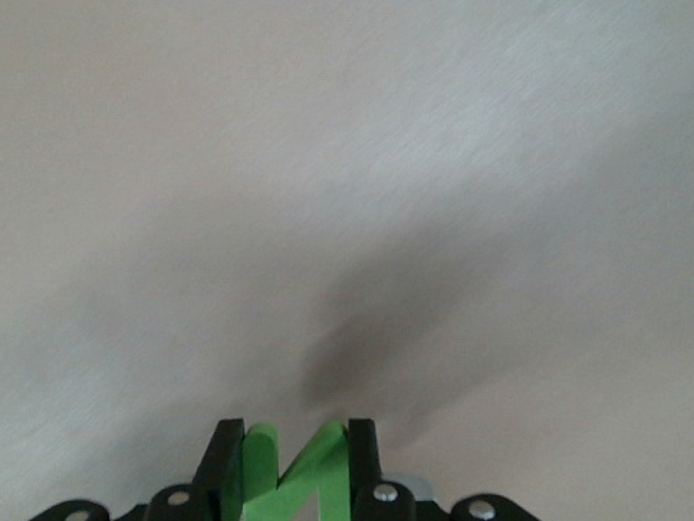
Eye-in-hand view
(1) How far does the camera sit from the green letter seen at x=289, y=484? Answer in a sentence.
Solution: The camera is separated from the green letter seen at x=289, y=484 by 5.8 in.
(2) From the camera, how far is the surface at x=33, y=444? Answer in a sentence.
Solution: In camera coordinates, the surface at x=33, y=444 has a depth of 7.6 in.
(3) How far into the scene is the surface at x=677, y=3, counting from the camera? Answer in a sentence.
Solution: Along the camera's viewing axis, the surface at x=677, y=3 is 6.7 in out.
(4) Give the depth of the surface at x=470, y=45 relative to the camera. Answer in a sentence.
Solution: The image puts the surface at x=470, y=45 at a depth of 6.9 in.
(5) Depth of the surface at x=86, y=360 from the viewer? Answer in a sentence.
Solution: The range from the camera to the surface at x=86, y=360 is 7.5 in.
